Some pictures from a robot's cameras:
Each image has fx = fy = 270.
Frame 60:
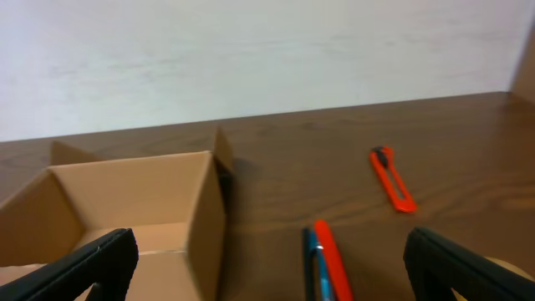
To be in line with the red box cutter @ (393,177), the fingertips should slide eighteen centimetres right.
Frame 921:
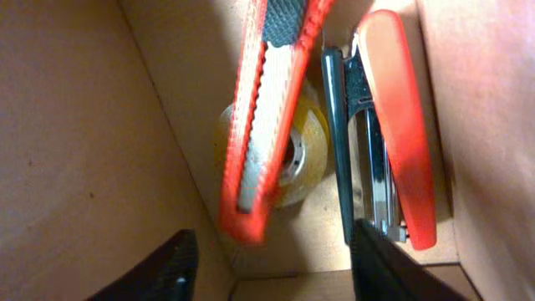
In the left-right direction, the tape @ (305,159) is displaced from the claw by two centimetres right.
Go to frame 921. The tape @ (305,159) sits twelve centimetres from the camera.
